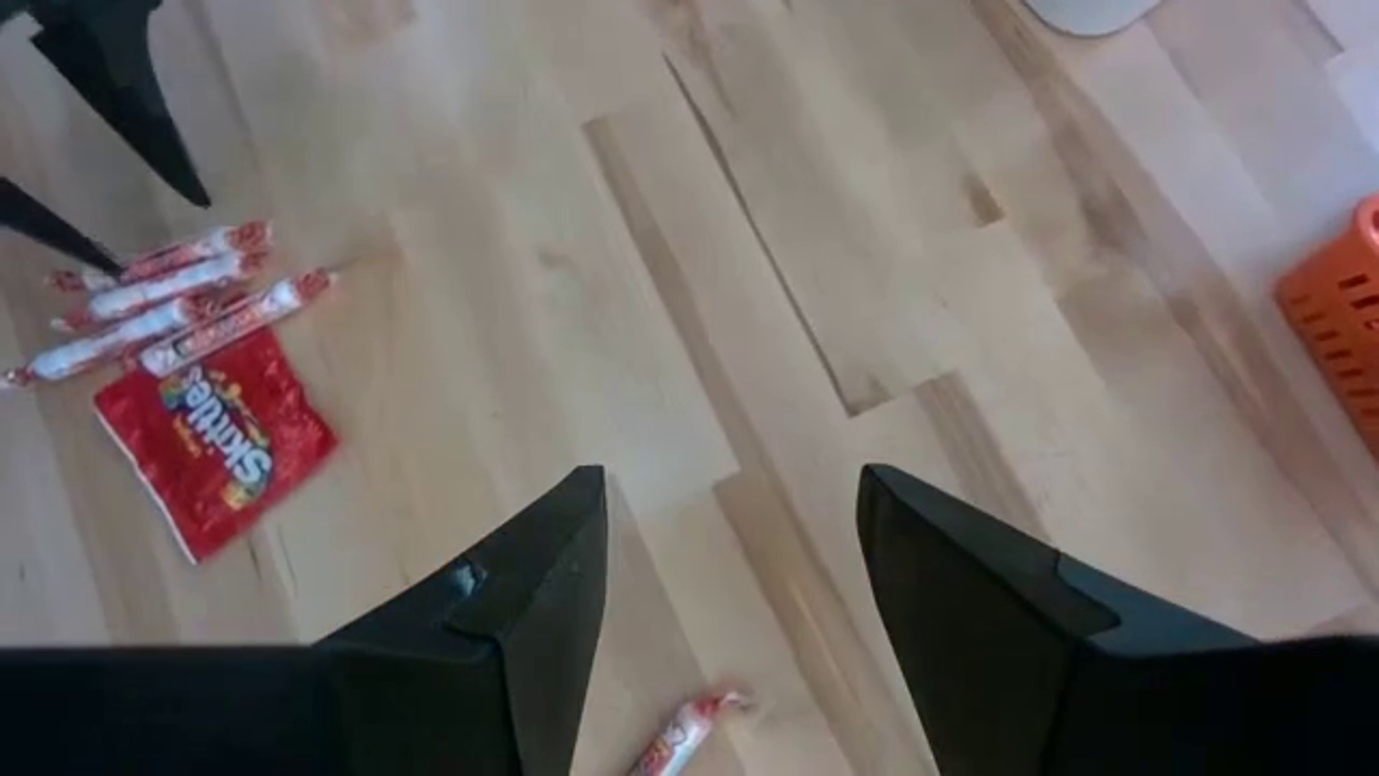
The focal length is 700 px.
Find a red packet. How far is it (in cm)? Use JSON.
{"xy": [223, 434], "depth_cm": 27.0}
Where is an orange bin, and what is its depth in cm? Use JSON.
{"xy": [1328, 289], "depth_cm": 22.7}
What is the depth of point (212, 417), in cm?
27.2
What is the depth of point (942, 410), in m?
0.255
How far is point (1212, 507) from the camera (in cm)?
24.1
